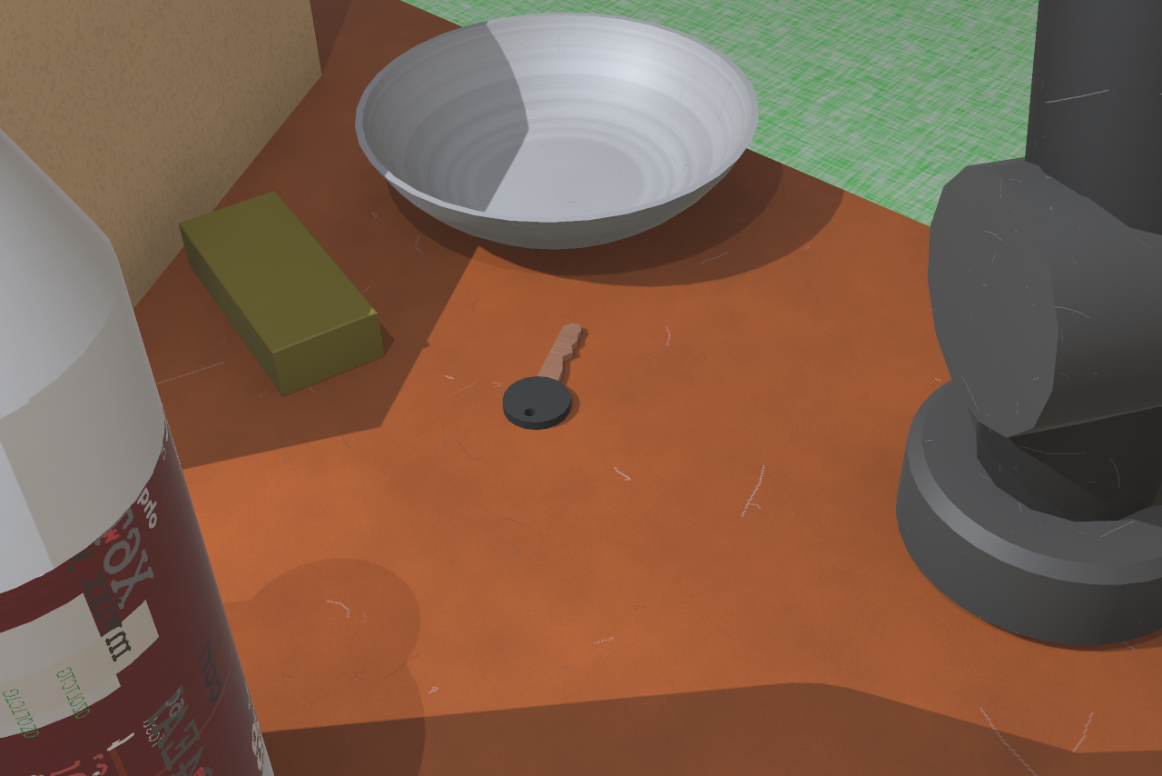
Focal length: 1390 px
Give the depth of the block seen at x=281, y=292 relative to the camera. Measure in millimetres.
511 mm.
Need to know if the bowl seen at x=556, y=126 is further from the camera than point x=9, y=618. Reply YES or NO.
YES.
Is it the key seen at x=544, y=389 or point x=1100, y=289 that's farther from the camera?
The key seen at x=544, y=389.
If you stretched a string from the key seen at x=544, y=389 straight to the bowl seen at x=556, y=126, how long would it be (millimetres)?
176 mm.
Need the closer of point x=239, y=672 and point x=491, y=771 to the camera.
Point x=239, y=672.
What's the z-distance of point x=591, y=2 from the camera (millimetres)?
2482 mm.
